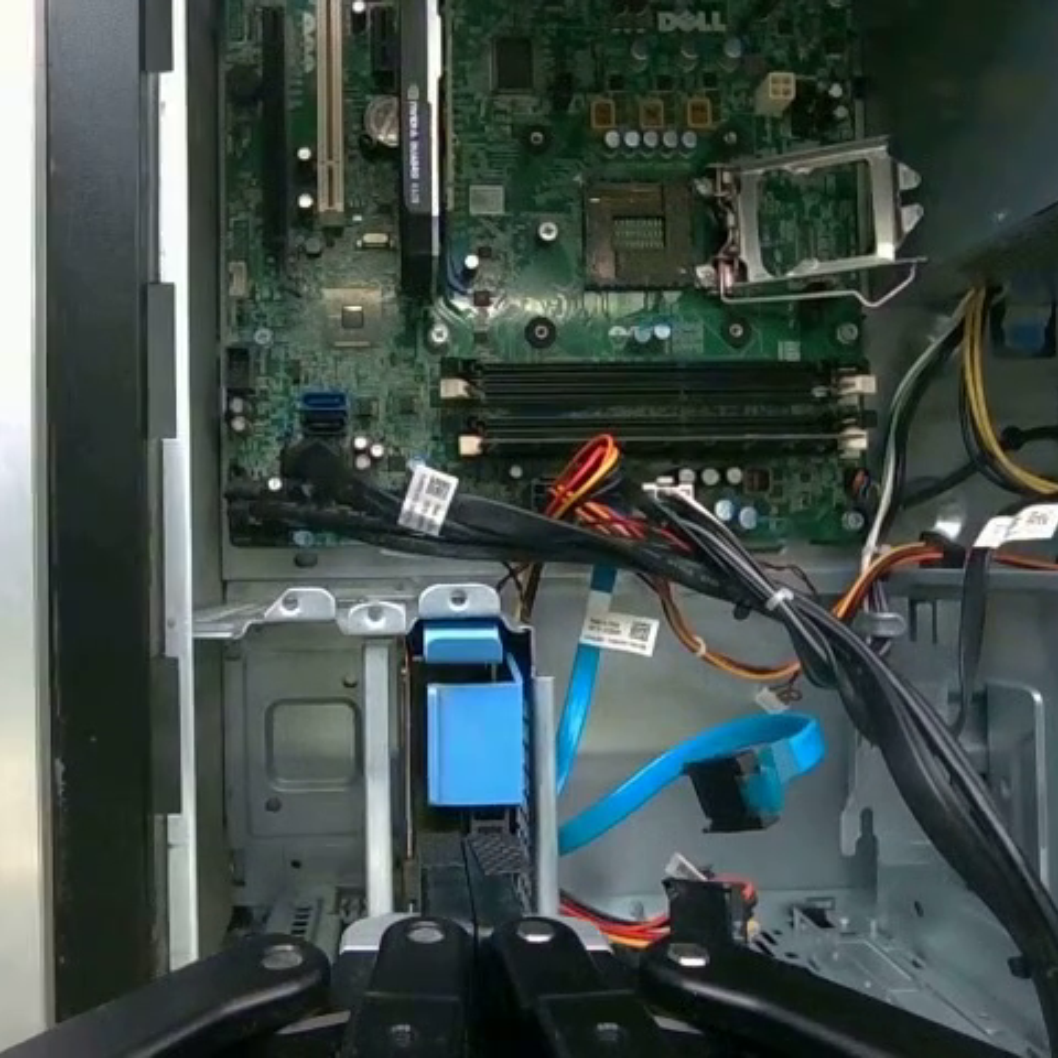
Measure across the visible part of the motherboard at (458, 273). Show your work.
Actual span: about 22.5 cm
Endpoints: (225, 273), (836, 273)
Span in the image = 836 - 225 = 611 px
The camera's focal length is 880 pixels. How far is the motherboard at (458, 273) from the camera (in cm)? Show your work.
Distance = focal length * actual span / span in the image = 880 * 22.5 / 611 = 32.4 cm
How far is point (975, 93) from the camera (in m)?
0.28
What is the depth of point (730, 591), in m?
0.28
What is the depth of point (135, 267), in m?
0.17
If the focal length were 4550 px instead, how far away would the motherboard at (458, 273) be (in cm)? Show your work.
Distance = focal length * actual span / span in the image = 4550 * 22.5 / 611 = 167.6 cm
